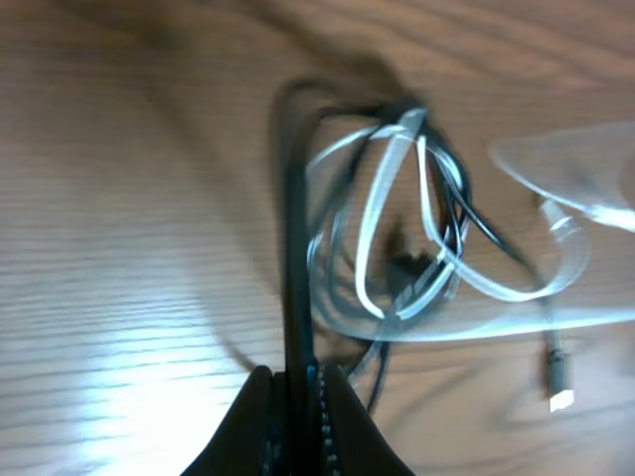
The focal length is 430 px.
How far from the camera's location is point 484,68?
0.824 ft

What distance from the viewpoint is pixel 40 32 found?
0.528ft

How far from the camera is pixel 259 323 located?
0.716 feet

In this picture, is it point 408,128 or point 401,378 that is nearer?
point 408,128

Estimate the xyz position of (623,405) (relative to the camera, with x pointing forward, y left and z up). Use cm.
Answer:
(36.4, -25.3, -13.9)

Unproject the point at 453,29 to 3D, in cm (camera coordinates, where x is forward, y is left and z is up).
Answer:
(23.8, -7.4, 11.4)

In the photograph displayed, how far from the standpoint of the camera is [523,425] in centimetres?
31.6

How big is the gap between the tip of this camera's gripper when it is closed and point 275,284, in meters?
0.125

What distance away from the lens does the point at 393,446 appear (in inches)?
10.55

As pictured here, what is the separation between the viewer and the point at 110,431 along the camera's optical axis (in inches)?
7.70

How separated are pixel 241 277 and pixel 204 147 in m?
0.064

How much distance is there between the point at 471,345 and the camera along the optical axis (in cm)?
28.2

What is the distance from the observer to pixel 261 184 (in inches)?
8.14

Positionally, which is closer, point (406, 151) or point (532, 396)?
point (406, 151)

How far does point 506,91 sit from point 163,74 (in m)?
0.196

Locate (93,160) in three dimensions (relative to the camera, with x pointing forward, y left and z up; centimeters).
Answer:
(17.5, 9.4, 3.2)

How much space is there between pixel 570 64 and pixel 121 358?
0.313 metres

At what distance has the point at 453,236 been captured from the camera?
26.0cm

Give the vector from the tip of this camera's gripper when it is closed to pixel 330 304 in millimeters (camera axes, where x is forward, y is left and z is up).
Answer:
(138, -12, -2)

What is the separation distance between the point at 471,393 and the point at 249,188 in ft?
0.666

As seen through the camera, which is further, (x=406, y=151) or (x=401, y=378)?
(x=401, y=378)

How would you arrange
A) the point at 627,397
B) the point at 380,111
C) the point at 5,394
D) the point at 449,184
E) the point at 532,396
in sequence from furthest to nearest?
1. the point at 627,397
2. the point at 532,396
3. the point at 449,184
4. the point at 380,111
5. the point at 5,394

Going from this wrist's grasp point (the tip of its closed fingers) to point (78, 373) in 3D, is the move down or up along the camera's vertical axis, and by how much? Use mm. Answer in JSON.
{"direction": "down", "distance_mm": 27}

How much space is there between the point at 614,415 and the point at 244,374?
325mm

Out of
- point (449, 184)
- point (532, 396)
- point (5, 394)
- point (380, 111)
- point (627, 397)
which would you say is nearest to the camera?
point (5, 394)

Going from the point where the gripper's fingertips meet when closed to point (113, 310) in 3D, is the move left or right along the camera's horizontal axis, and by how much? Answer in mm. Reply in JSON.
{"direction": "left", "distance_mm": 86}

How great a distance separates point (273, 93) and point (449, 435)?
24.2cm
